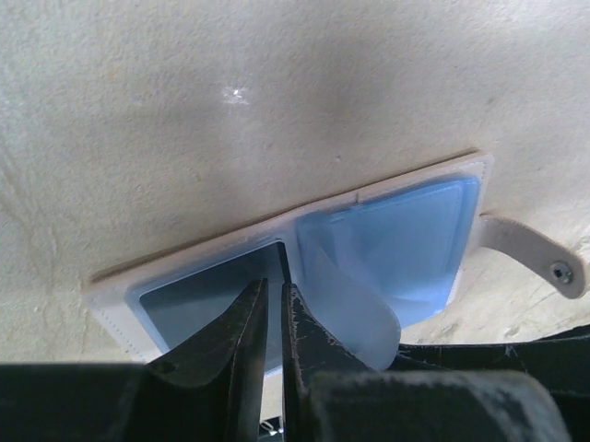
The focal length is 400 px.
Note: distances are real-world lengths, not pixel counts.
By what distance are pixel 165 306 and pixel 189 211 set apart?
1.64 inches

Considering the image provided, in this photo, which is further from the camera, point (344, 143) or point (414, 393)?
point (344, 143)

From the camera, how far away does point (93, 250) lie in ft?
0.421

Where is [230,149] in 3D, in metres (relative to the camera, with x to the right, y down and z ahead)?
(-0.020, -0.022, 0.122)

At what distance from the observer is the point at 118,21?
92 millimetres

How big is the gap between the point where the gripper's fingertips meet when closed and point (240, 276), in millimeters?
14

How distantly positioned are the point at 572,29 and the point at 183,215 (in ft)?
0.487

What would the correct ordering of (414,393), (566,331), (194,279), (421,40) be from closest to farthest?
1. (414,393)
2. (421,40)
3. (194,279)
4. (566,331)

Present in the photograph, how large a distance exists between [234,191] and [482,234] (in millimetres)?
128

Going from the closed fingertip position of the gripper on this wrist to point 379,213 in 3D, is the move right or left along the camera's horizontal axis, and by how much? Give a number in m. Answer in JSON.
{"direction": "right", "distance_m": 0.040}

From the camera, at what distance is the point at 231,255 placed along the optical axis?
144mm

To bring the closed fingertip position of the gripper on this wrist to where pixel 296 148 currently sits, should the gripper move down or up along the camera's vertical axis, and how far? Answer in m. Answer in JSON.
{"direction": "up", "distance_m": 0.049}

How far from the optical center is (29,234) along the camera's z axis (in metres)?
0.117

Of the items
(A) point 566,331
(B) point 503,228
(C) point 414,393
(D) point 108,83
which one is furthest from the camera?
(A) point 566,331

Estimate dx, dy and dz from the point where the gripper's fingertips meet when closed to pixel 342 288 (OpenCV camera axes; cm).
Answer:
(2.8, 0.3, 1.8)

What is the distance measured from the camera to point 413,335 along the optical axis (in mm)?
240

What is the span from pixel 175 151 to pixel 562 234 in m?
0.217

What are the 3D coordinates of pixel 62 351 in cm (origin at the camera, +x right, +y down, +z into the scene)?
(-9.0, 5.0, 15.2)

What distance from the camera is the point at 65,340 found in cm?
14.9

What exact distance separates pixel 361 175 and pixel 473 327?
0.571 feet

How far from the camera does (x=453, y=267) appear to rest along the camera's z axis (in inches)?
7.42

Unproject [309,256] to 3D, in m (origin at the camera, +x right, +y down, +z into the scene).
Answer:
(0.006, 0.014, 0.156)

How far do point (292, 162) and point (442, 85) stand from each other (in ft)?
0.188

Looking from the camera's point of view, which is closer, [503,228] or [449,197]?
[449,197]

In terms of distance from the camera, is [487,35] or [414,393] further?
[487,35]

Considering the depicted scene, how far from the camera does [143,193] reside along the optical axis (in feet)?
0.399

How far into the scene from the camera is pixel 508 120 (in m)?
0.153
